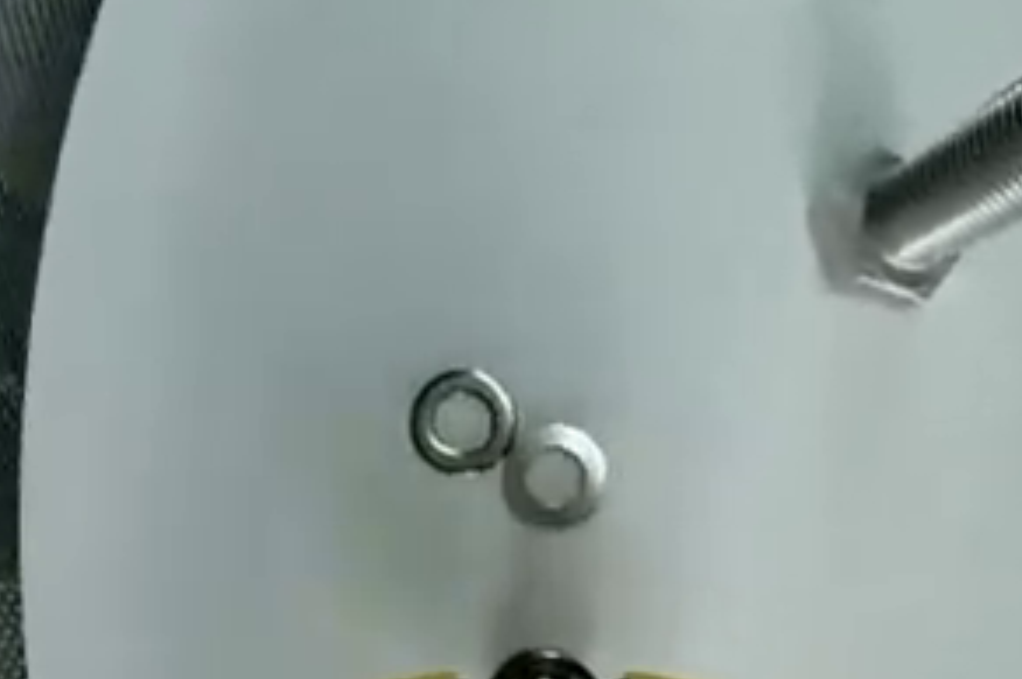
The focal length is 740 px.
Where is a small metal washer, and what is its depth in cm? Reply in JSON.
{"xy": [463, 383], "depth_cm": 14.3}
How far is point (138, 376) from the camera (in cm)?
14.3
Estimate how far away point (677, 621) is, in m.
0.138
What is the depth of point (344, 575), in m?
0.139
